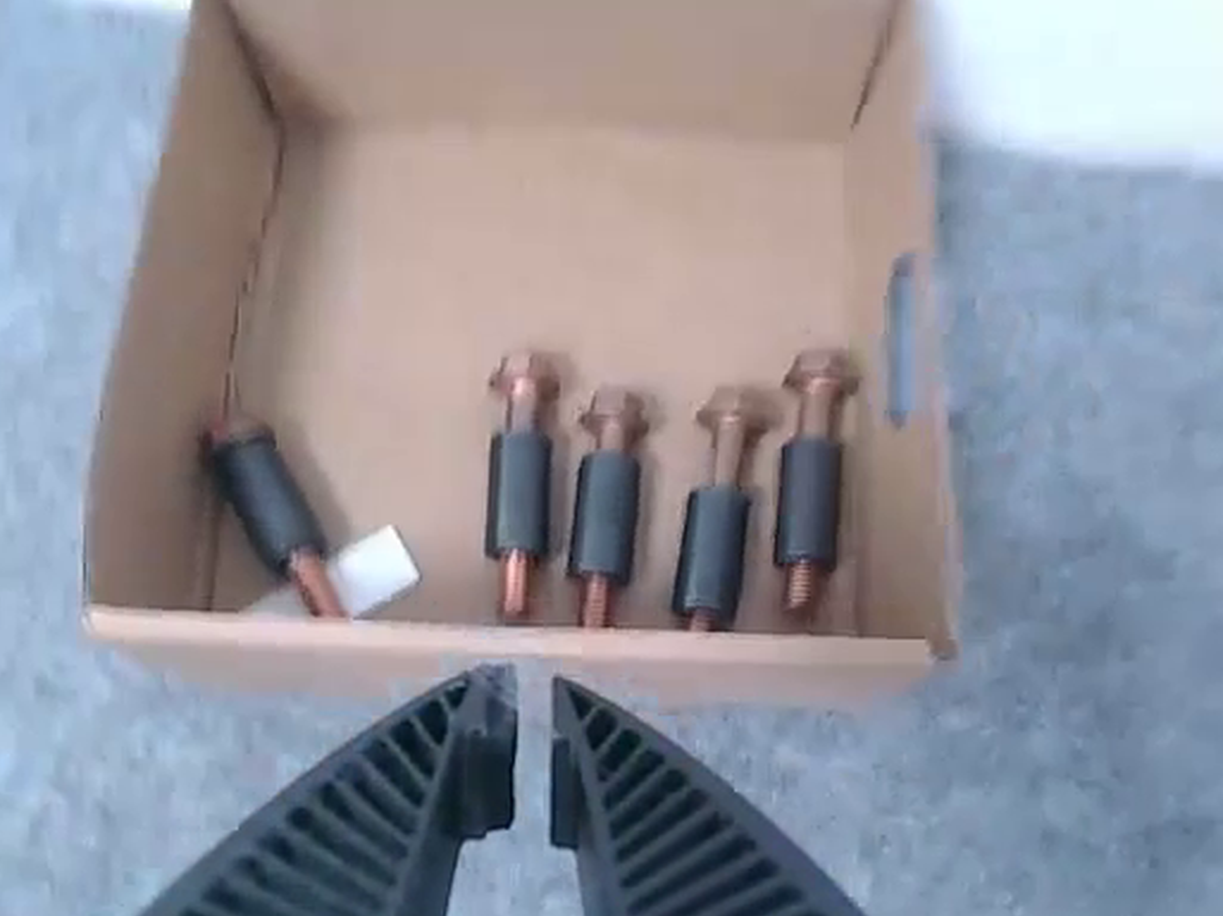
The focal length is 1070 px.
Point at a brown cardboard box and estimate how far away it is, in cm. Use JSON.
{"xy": [647, 168], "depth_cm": 34.5}
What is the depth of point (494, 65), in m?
0.327
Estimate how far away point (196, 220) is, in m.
0.287
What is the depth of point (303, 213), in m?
0.336
